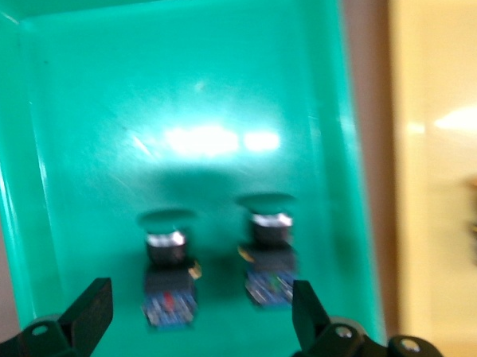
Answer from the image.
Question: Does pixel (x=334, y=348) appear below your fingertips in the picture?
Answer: Yes.

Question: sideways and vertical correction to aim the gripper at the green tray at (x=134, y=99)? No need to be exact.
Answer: Left by 6 cm, then up by 11 cm.

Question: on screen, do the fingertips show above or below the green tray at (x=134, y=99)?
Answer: Below.

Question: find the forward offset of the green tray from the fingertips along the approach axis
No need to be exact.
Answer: Approximately 8 cm.

